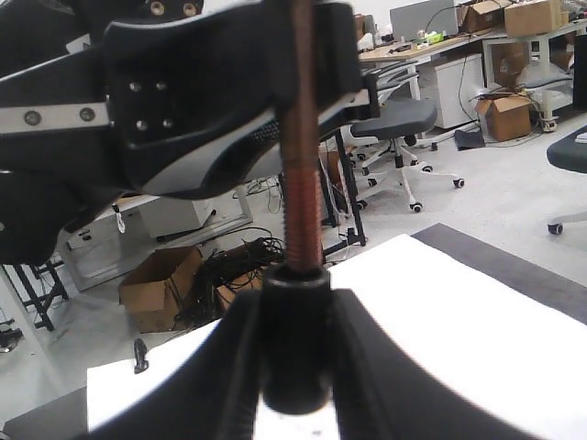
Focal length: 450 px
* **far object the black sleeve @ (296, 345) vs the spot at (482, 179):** spot at (482, 179)
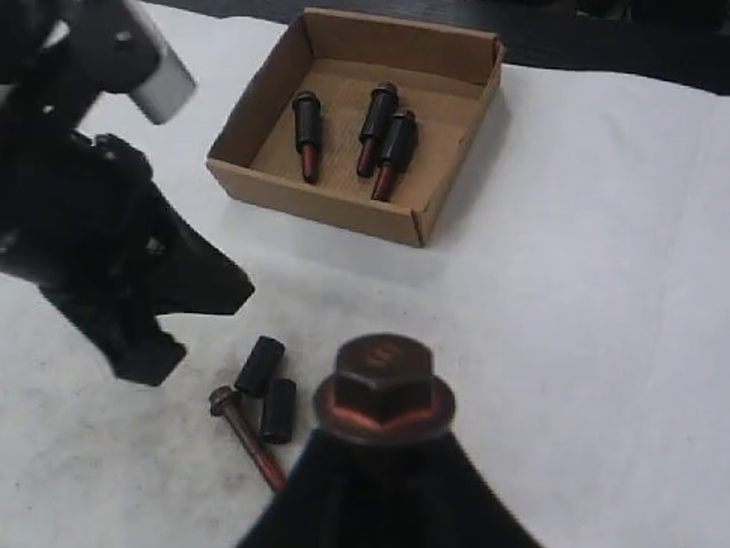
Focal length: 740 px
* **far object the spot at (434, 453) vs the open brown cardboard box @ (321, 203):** open brown cardboard box @ (321, 203)
